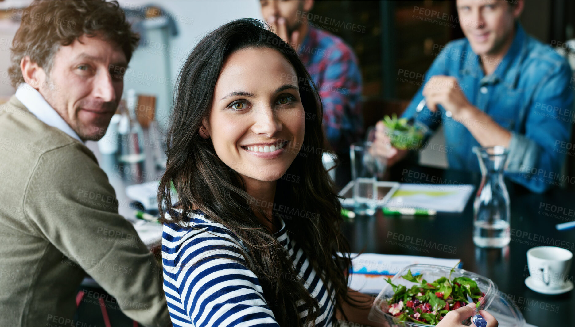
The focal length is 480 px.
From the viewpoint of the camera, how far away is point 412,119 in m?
2.54

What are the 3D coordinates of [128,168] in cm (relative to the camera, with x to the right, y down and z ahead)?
(-80, 3, 239)

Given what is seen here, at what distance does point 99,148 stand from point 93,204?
1699 mm

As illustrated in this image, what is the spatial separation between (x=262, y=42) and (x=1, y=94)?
123 inches

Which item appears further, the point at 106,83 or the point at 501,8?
the point at 501,8

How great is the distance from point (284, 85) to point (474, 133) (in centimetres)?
144

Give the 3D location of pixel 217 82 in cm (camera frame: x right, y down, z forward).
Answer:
(-13, -15, 90)

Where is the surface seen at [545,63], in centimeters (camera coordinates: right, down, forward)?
(119, -46, 220)

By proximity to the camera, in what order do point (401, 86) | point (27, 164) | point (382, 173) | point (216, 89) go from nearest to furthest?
point (216, 89)
point (27, 164)
point (382, 173)
point (401, 86)

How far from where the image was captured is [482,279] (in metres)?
1.04

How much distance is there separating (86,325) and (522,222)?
4.69 feet

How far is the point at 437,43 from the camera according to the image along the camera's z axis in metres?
4.86

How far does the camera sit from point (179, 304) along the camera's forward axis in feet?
2.83

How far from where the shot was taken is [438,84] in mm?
2104

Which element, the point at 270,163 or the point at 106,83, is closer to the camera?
the point at 270,163

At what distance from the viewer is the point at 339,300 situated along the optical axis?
1.13m

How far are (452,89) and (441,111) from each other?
579 millimetres

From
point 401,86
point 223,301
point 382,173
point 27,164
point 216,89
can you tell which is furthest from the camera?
point 401,86

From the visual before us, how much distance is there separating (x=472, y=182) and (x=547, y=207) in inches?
13.3

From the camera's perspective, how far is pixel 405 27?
4.70m

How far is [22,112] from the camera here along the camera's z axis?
4.16 feet

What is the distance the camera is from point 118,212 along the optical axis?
1267 millimetres

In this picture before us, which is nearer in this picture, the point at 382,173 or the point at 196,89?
the point at 196,89
